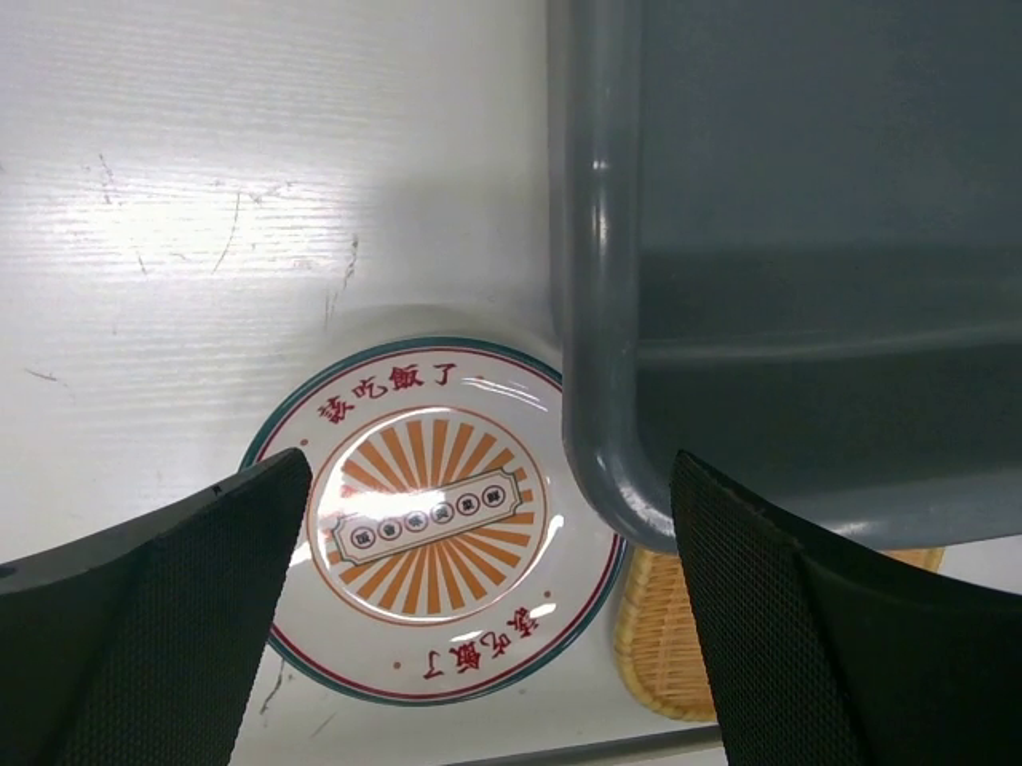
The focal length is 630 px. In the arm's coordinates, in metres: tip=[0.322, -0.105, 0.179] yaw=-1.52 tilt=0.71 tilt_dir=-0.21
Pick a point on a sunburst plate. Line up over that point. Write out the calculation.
Sunburst plate: at (431, 517)
Spot straight below the gripper: (430, 359)
Gap right in the picture ≈ 0.001 m
Gap up in the picture ≈ -0.085 m
Picture right, in the arm's axes = (cos(yaw), sin(yaw)) = (cos(-1.52), sin(-1.52)) = (0.051, -0.999)
Picture up, in the arm's axes = (-sin(yaw), cos(yaw)) = (0.999, 0.051)
Move = gap right * picture right + gap up * picture up = 0.001 * (0.051, -0.999) + (-0.085) * (0.999, 0.051) = (-0.085, -0.005) m
Goal = tip + move = (0.322, -0.105) + (-0.085, -0.005) = (0.237, -0.110) m
Length of the move = sqrt((-0.085)^2 + (-0.005)^2) = 0.085 m
Lined up to begin with (within 0.02 m)? 0.085 >= 0.02, so no
